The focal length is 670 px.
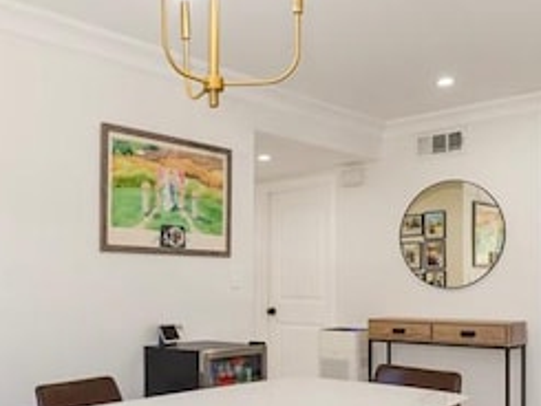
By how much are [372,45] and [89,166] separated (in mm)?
1669

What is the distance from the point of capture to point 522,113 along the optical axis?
501cm

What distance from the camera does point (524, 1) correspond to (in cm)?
335

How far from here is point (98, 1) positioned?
3.13m

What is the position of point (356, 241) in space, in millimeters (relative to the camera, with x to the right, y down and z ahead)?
(707, 355, 5825)

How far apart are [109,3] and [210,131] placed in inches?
46.4

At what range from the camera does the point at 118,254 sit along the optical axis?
3.55 meters

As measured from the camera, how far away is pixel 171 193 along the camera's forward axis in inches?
152

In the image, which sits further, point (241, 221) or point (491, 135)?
point (491, 135)

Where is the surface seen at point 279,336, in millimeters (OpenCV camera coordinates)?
(65, 1270, 6211)

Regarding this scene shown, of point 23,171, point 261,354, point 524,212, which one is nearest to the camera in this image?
point 23,171

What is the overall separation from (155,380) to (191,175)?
48.5 inches

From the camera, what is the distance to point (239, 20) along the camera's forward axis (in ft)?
11.2

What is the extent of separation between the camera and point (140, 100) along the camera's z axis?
12.4 feet

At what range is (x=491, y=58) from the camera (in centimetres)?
414

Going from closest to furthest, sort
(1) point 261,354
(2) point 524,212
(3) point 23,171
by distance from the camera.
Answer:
1. (3) point 23,171
2. (1) point 261,354
3. (2) point 524,212

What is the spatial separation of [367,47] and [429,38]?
321mm

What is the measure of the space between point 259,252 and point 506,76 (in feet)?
9.51

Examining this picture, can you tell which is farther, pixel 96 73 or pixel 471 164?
pixel 471 164

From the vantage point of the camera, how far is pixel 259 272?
6.54 metres

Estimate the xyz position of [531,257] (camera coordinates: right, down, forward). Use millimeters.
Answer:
(1799, 409, 4927)

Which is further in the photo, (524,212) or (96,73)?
(524,212)

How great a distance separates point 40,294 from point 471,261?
10.9 feet
